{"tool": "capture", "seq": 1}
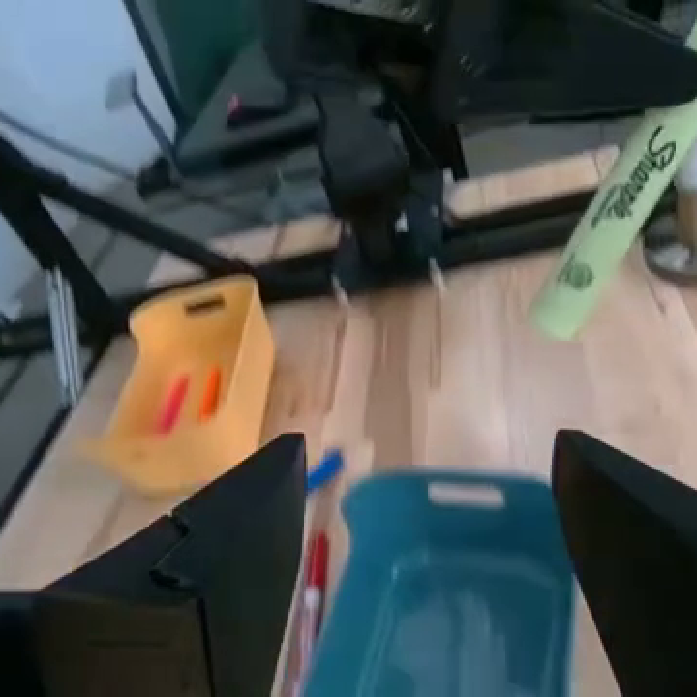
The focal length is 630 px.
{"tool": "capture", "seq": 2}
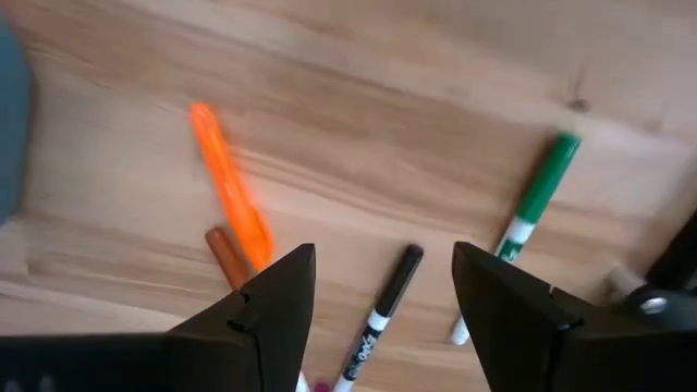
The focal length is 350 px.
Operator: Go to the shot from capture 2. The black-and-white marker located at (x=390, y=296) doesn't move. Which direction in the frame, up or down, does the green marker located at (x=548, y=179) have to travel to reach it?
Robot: down
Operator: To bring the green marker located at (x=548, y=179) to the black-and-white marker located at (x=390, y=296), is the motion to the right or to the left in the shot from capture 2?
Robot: left
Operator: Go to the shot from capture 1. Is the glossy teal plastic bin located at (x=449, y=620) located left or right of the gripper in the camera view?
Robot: right
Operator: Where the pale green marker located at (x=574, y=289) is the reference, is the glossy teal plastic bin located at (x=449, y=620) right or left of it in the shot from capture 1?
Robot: left
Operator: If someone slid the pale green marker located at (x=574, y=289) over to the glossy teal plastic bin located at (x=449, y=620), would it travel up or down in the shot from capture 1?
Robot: down
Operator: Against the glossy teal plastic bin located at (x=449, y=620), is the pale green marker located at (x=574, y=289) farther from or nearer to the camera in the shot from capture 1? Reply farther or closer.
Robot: closer
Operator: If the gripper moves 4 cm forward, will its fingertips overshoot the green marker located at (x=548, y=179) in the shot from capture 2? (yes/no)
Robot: no
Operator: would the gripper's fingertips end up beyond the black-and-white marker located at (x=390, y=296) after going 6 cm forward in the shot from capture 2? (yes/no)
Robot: no
